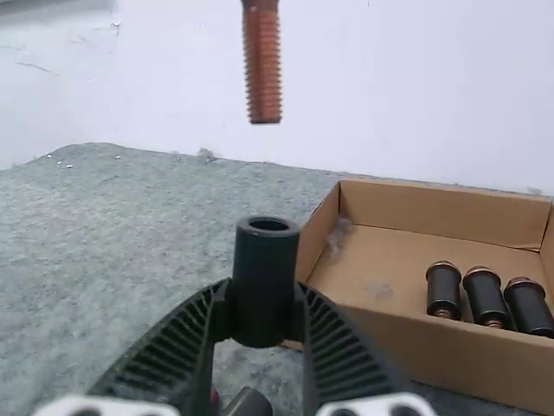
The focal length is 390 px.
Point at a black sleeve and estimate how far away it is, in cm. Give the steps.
Position in the image: (264, 276)
Opposite edges: (257, 347), (268, 216)
Apparent span = √((268 - 257)² + (347 - 216)²) = 131 px
Real span ≈ 3.9 cm
Distance = focal length · real span / apparent span = 390 · 3.9 / 131 = 11.6 cm
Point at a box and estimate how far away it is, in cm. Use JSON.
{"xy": [394, 259], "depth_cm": 30.2}
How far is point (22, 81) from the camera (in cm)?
65.0
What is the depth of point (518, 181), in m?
0.399
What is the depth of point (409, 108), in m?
0.415
